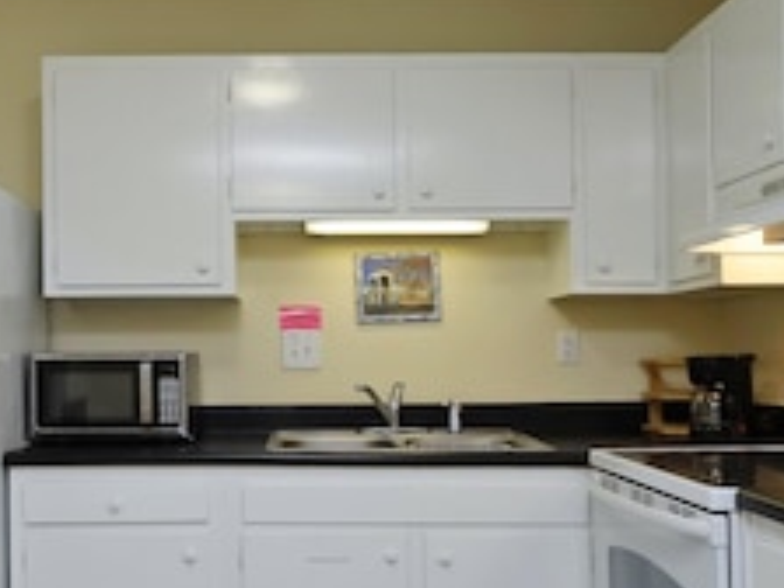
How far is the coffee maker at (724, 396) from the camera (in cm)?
310.5
